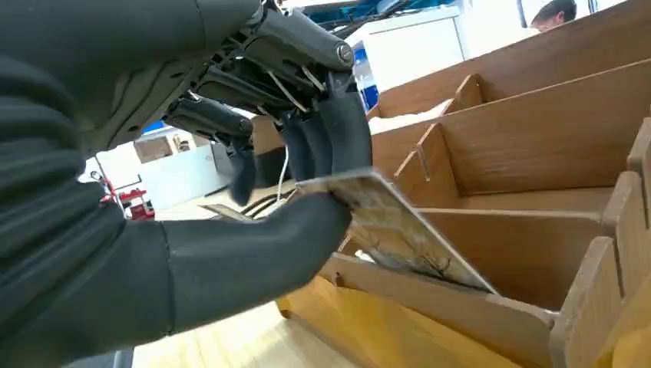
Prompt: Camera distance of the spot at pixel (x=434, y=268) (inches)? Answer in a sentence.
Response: Relative to the camera, the spot at pixel (x=434, y=268) sits at a depth of 4.1in.

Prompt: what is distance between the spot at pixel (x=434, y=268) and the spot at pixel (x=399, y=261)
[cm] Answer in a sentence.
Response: A string stretched from the spot at pixel (x=434, y=268) to the spot at pixel (x=399, y=261) would measure 1.5cm.

